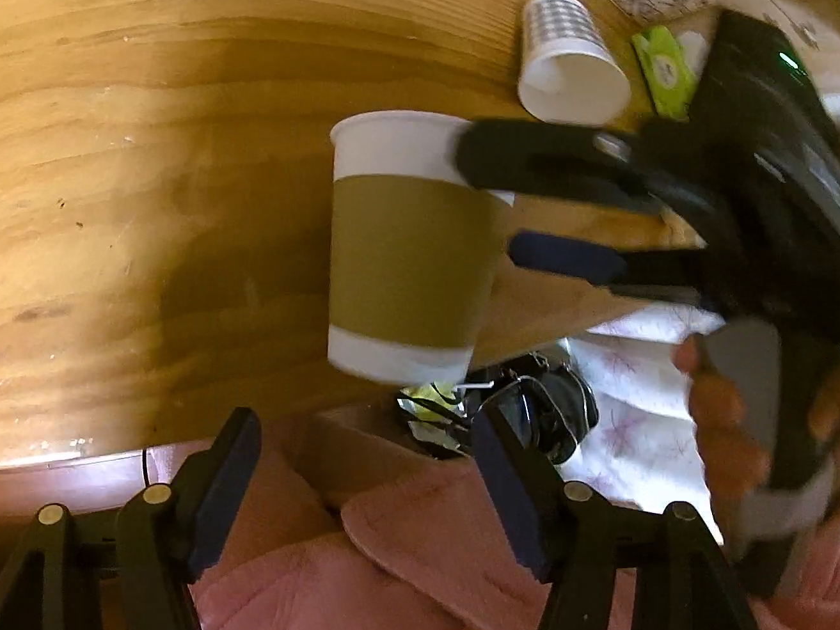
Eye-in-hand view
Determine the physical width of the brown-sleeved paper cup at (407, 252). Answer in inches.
Around 2.1 in across.

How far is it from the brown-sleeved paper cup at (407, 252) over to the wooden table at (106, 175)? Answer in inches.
Around 4.4 in.

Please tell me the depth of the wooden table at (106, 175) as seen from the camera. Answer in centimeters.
I'd say 11.6 cm.

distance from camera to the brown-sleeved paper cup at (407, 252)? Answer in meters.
0.107 m or so.

